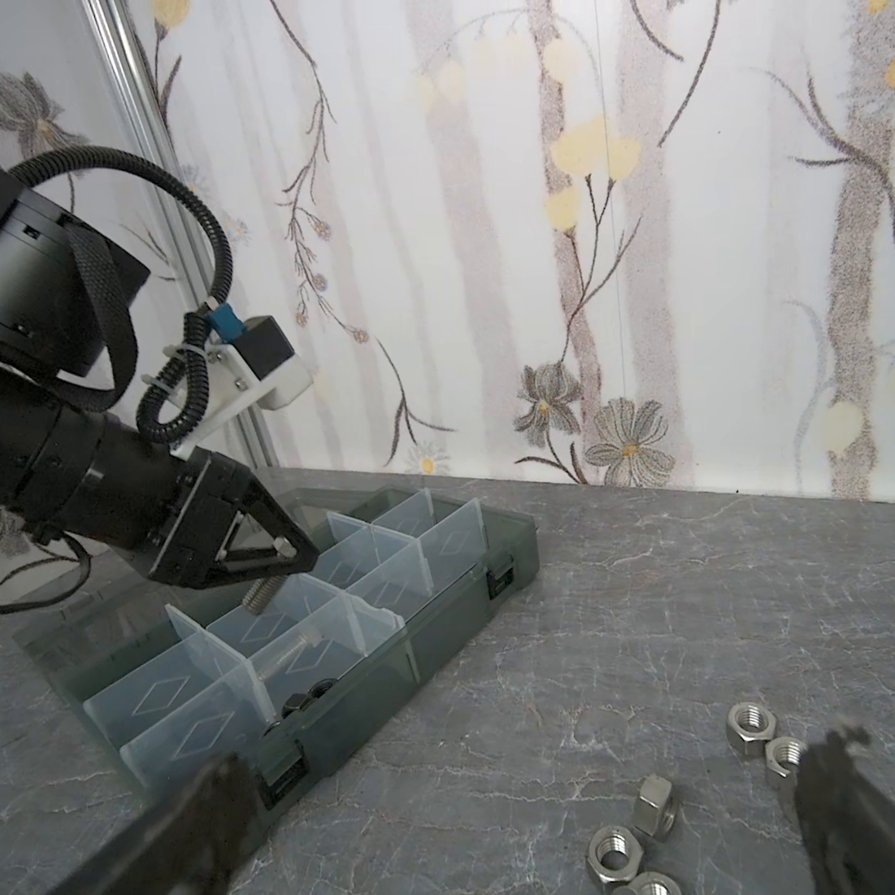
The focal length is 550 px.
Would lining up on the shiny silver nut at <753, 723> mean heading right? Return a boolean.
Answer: true
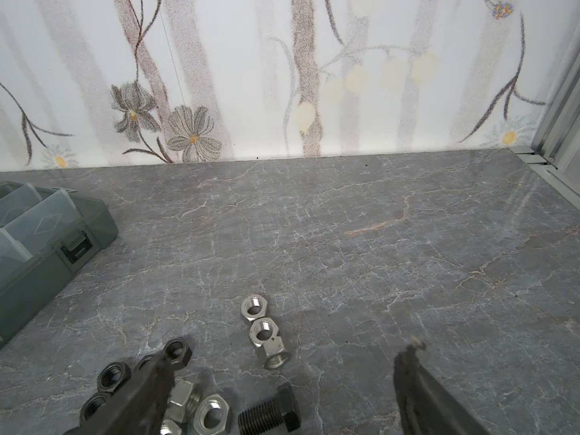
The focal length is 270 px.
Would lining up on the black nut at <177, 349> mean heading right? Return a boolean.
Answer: false
